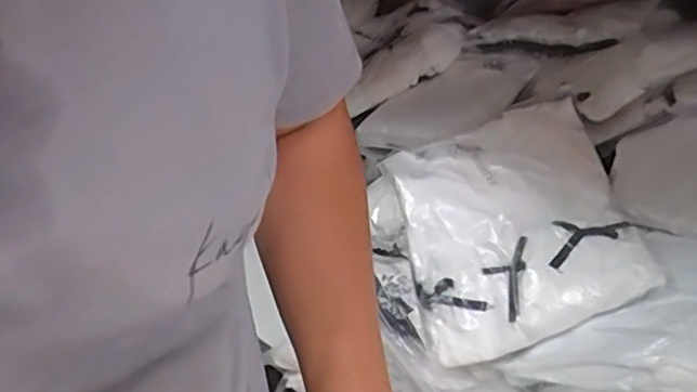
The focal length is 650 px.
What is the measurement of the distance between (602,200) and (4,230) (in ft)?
2.054

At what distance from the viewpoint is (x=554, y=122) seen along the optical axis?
745 mm

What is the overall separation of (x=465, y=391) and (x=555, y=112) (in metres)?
0.339

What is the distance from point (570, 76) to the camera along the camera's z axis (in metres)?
0.779

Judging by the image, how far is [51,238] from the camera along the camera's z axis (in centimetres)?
18.1

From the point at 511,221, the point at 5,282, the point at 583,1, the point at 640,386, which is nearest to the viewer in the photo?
the point at 5,282

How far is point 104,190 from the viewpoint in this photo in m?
0.185

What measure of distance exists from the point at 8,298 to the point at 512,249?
0.529 metres

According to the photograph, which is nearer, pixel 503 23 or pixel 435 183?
pixel 435 183

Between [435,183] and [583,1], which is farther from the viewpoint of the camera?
[583,1]

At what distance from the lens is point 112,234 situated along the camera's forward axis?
19.3cm

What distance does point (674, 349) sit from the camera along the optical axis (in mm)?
507

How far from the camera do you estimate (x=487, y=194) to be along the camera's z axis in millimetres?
683

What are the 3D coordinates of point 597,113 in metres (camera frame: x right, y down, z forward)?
(0.275, -0.091, 0.713)

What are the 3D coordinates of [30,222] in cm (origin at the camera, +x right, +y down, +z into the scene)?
(-8.6, 0.7, 17.5)

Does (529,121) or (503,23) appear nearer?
(529,121)

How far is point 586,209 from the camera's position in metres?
0.677

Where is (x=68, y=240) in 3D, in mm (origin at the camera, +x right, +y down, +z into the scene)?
(-80, 13, 185)

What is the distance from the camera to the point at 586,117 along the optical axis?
723 mm

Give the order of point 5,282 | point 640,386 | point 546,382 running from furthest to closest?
point 546,382 → point 640,386 → point 5,282

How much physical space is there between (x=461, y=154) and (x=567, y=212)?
5.34 inches

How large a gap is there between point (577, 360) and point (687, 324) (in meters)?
0.093

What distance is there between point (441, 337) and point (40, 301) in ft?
1.588
